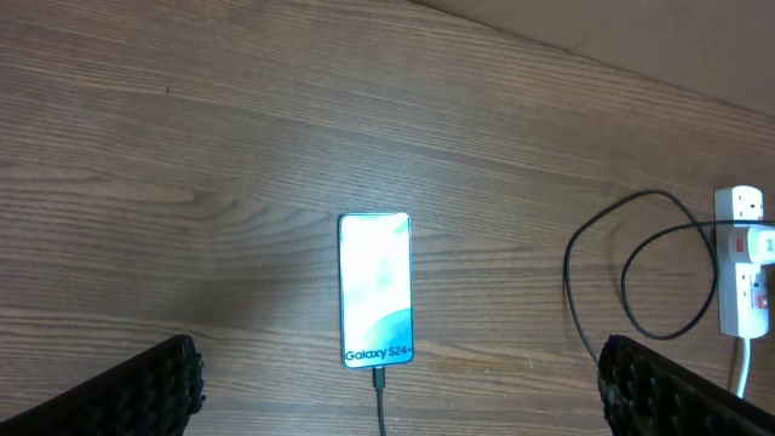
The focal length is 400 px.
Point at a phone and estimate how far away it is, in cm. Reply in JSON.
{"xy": [375, 234], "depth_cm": 41.1}
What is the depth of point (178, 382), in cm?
8.6
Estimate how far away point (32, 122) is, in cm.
34.2
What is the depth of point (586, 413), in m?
0.481
